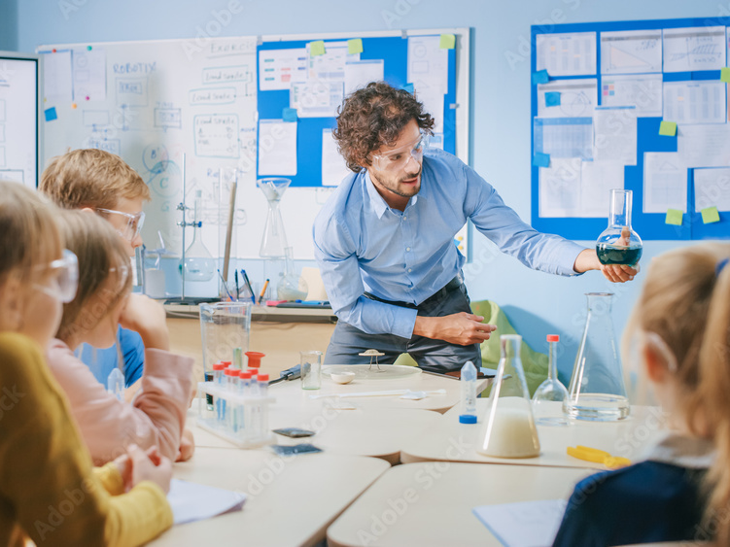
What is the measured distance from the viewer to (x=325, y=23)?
3.98 meters

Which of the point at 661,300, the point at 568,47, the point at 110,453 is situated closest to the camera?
the point at 661,300

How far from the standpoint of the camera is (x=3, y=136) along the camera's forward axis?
4.07 metres

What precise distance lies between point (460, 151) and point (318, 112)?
0.77 meters

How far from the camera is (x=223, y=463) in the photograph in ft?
4.34

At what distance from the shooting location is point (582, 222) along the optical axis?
374 cm

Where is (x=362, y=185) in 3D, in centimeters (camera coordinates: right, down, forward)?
(-1, -31, 264)

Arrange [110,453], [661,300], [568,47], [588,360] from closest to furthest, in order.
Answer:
[661,300], [110,453], [588,360], [568,47]

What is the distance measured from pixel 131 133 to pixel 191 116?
370mm

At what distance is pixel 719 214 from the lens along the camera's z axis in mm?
3652

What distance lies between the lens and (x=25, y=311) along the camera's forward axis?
2.92ft

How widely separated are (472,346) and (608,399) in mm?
920

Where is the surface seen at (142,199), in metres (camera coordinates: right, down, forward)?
(-0.56, -0.19, 1.90)

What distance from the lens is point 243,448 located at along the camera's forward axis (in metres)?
1.42

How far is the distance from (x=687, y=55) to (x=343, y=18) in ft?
5.54

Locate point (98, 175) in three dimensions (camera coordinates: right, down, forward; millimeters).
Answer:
(-628, -232, 1770)

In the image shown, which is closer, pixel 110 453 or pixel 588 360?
pixel 110 453

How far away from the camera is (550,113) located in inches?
148

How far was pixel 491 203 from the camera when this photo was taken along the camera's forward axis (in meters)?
2.67

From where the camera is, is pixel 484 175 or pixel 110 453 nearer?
pixel 110 453

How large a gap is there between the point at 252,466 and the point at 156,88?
3.28 metres

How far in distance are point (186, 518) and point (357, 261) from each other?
5.33ft

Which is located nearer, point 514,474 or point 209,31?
point 514,474
